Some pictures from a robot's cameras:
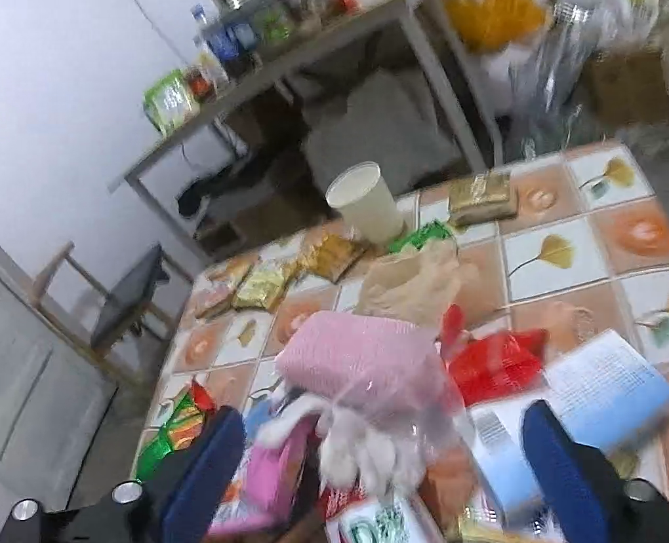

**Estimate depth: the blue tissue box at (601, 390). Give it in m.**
Around 0.196 metres

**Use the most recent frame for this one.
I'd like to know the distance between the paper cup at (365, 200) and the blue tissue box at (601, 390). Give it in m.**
Around 0.330 metres

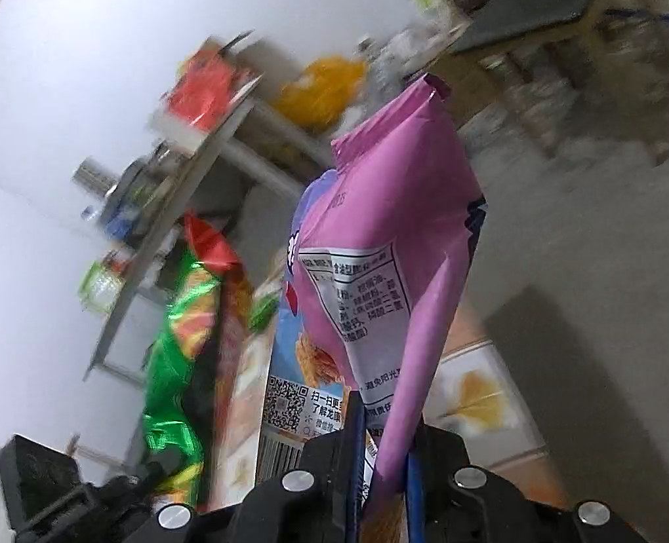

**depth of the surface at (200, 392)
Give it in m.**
Around 0.249 metres

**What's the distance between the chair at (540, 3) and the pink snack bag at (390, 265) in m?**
Around 0.847 metres

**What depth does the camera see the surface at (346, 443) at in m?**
Around 0.095 metres

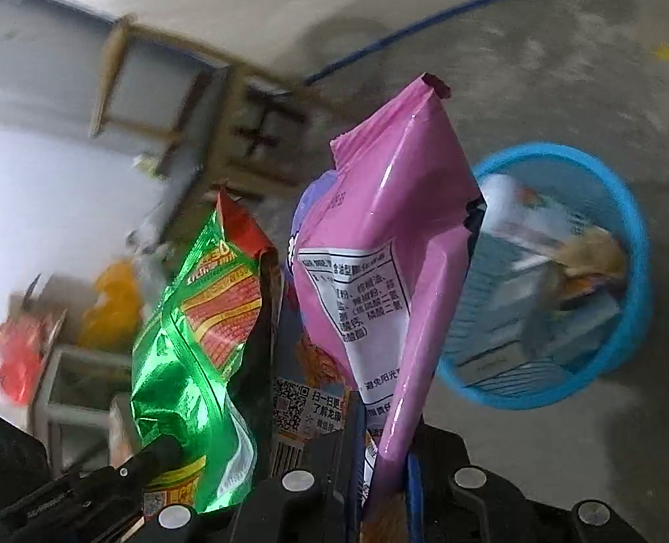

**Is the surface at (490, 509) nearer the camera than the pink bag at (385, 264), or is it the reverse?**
The surface at (490, 509)

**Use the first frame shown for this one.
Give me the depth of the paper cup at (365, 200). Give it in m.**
Around 0.461 metres

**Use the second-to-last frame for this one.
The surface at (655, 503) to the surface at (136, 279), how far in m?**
Around 1.472 metres

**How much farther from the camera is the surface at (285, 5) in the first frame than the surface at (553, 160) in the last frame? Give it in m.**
0.608 metres

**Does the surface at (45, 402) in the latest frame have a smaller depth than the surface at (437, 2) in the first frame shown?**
Yes

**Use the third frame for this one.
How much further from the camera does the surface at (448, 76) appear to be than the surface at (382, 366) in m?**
Around 0.711 metres

